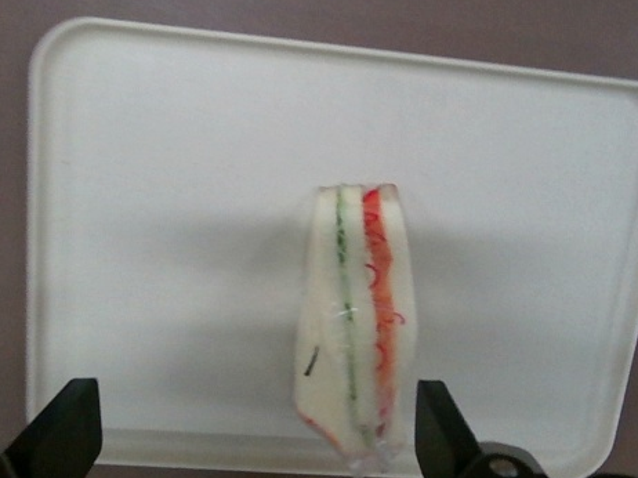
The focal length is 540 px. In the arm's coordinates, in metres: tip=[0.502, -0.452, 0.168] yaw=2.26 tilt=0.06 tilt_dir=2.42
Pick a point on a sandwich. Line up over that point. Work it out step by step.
Sandwich: at (356, 315)
Where the gripper would land: (263, 260)
Error right in the picture ≈ 0.050 m
Error up in the picture ≈ -0.020 m
Picture right, in the arm's axes = (cos(yaw), sin(yaw)) = (cos(2.26), sin(2.26)) = (-0.636, 0.772)
Picture up, in the arm's axes = (-sin(yaw), cos(yaw)) = (-0.772, -0.636)
Move = error right × picture right + error up × picture up = 0.050 × (-0.636, 0.772) + (-0.020) × (-0.772, -0.636) = (-0.016, 0.051) m
Goal = tip + move = (0.502, -0.452) + (-0.016, 0.051) = (0.486, -0.401) m
Length of the move = √((-0.016)² + 0.051²) = 0.053 m
Lined up before the move (within 0.02 m)? 0.053 ≥ 0.02, so no
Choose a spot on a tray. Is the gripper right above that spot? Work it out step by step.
Tray: at (159, 223)
Where the gripper would land: (263, 260)
Error right in the picture ≈ -0.061 m
Error up in the picture ≈ 0.025 m
Picture right, in the arm's axes = (cos(yaw), sin(yaw)) = (cos(2.26), sin(2.26)) = (-0.636, 0.772)
Picture up, in the arm's axes = (-sin(yaw), cos(yaw)) = (-0.772, -0.636)
Move = error right × picture right + error up × picture up = -0.061 × (-0.636, 0.772) + 0.025 × (-0.772, -0.636) = (0.019, -0.063) m
Goal = tip + move = (0.502, -0.452) + (0.019, -0.063) = (0.521, -0.515) m
Length of the move = √(0.019² + (-0.063)²) = 0.066 m
Lined up (within 0.02 m)? 0.066 ≥ 0.02, so no
